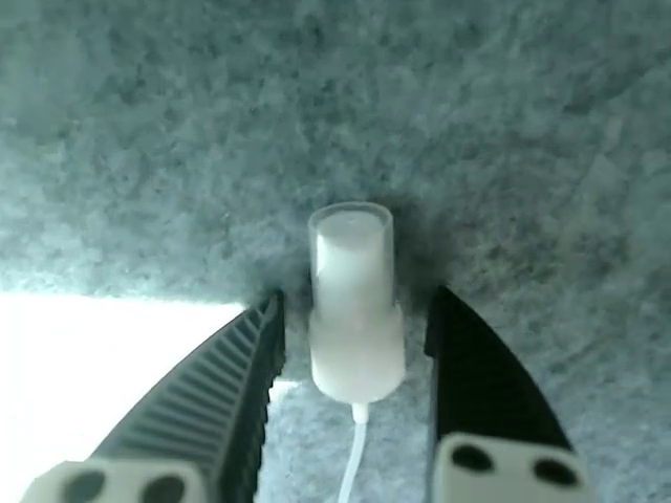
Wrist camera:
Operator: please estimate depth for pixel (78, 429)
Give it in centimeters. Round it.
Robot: 14 cm.
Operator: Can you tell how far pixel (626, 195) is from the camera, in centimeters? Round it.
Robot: 13 cm.
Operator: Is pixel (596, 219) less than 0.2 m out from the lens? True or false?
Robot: True.
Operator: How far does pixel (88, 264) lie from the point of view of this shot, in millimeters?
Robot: 113 mm.
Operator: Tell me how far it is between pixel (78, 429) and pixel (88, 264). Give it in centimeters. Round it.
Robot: 6 cm.
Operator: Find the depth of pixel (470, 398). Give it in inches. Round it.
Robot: 4 in.
